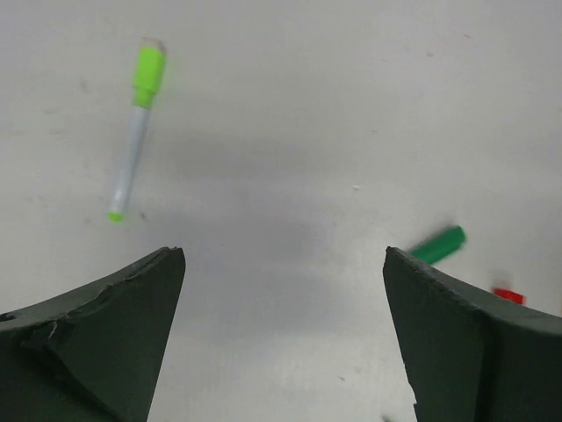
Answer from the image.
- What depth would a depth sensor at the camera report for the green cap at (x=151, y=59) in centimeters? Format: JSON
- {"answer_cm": 20.7}
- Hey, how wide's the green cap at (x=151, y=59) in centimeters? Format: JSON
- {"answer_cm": 1.5}
